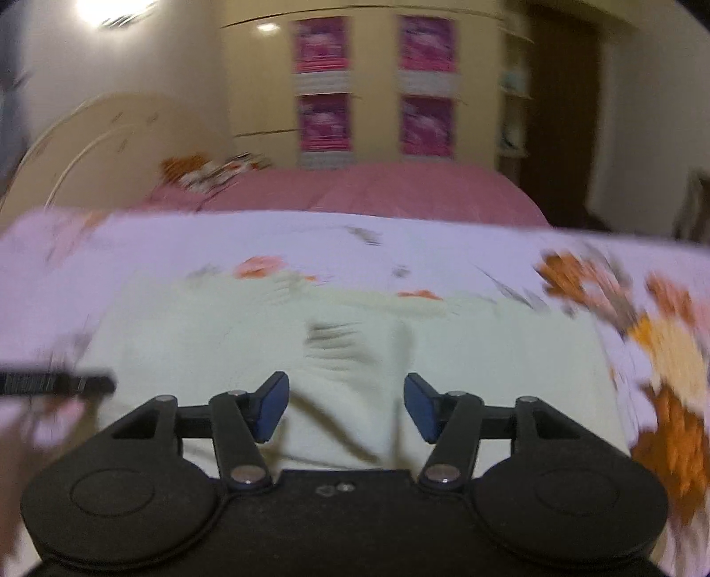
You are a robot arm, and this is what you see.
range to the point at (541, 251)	1.2 ft
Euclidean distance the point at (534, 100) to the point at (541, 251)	9.1 ft
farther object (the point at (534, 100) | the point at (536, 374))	the point at (534, 100)
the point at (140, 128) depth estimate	4.3 ft
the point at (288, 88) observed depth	6.7 ft
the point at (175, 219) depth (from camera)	1.6 ft
